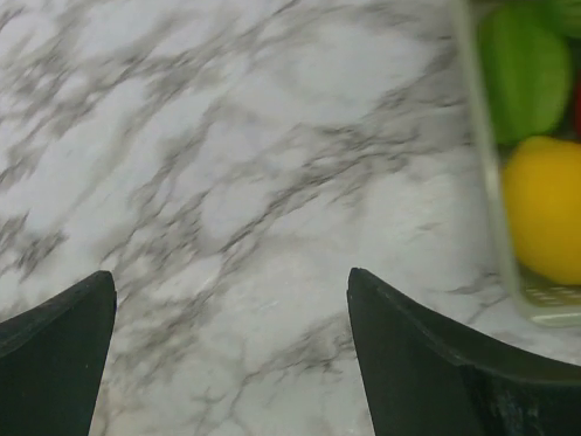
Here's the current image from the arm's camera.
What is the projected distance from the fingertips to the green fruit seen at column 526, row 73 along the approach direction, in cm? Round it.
16

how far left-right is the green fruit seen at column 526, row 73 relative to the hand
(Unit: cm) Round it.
right by 17

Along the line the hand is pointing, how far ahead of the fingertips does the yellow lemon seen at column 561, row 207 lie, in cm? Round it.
8

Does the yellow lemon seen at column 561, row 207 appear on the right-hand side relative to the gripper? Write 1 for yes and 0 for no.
1

